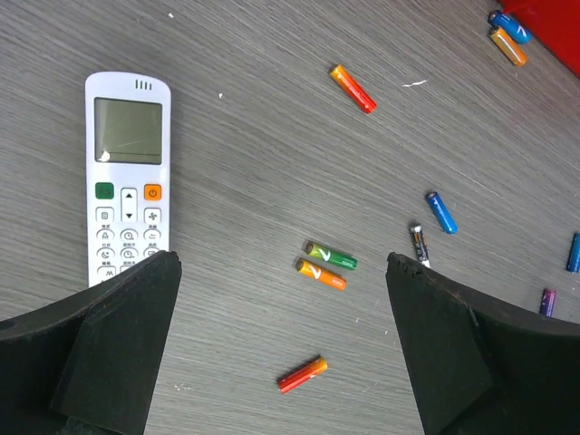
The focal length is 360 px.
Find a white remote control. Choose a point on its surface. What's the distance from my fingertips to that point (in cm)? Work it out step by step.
Where the fingertips would meet: at (282, 263), depth ≈ 14.9 cm
White remote control: at (127, 181), depth ≈ 20.6 cm
Ahead = object depth − fingertip depth = 20.6 − 14.9 = 5.7 cm
Right of the fingertips ≈ -9.2 cm
Down from the fingertips ≈ -4.0 cm
Straight-line distance = √(ahead² + right² + down²) = √(5.7² + (-9.2)² + (-4.0)²) = 11.5 cm
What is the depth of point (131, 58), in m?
0.215
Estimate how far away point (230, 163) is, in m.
0.245
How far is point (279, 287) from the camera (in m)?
0.272
